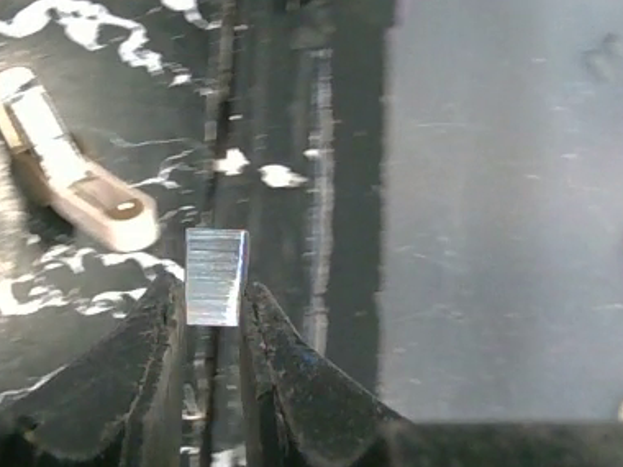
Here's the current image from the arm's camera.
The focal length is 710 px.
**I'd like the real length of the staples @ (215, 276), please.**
At full length, the staples @ (215, 276) measures close to 2.0 centimetres.

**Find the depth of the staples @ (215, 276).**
The camera is separated from the staples @ (215, 276) by 14.4 centimetres.

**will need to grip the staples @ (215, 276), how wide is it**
In reality, the staples @ (215, 276) is 1.2 centimetres wide.

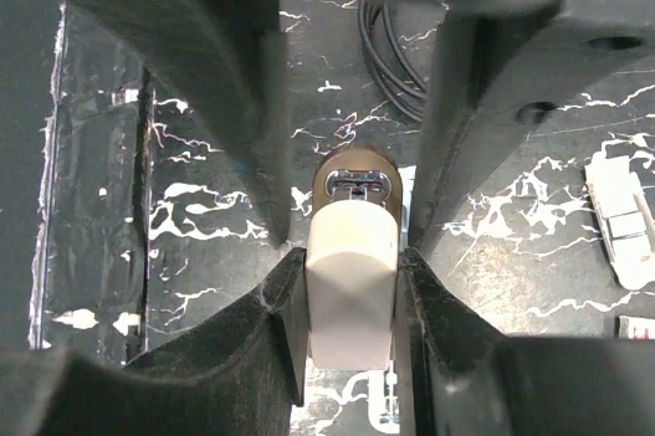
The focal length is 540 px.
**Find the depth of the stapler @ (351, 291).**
The camera is separated from the stapler @ (351, 291) by 13.0 centimetres.

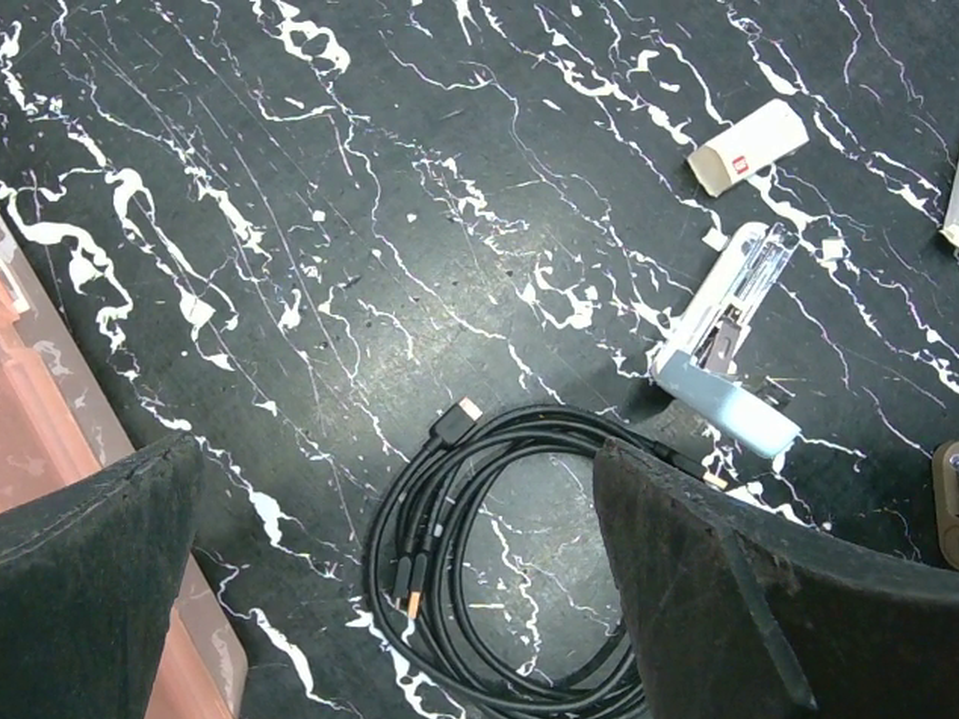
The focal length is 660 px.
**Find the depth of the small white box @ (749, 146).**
The camera is separated from the small white box @ (749, 146) by 34.0 centimetres.

